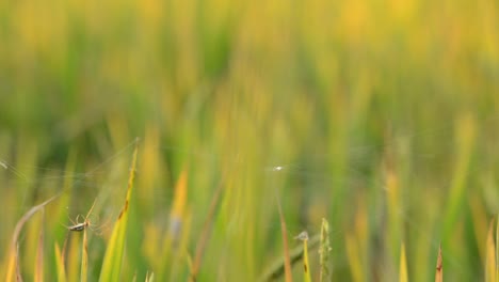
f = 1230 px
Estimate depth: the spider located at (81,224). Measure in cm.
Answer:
73.6 cm.
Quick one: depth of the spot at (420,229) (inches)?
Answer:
36.9 in.
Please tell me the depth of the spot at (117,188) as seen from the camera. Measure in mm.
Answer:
898 mm.
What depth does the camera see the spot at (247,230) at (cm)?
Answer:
85.2 cm.
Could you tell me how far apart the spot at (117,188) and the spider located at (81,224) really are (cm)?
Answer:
16.3 cm.
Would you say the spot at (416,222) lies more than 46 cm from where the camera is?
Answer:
Yes.
